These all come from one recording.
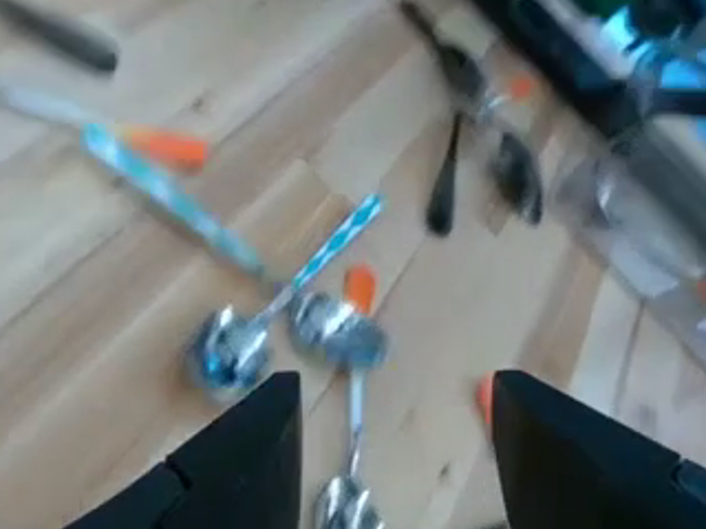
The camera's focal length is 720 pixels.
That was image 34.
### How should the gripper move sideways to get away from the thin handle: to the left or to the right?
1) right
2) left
1

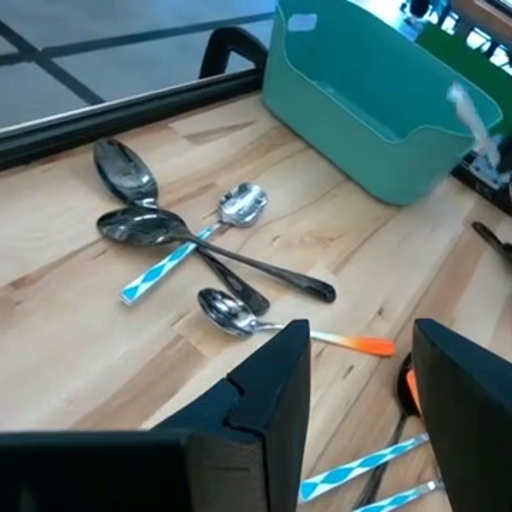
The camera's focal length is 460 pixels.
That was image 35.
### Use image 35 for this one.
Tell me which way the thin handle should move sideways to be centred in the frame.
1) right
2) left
2

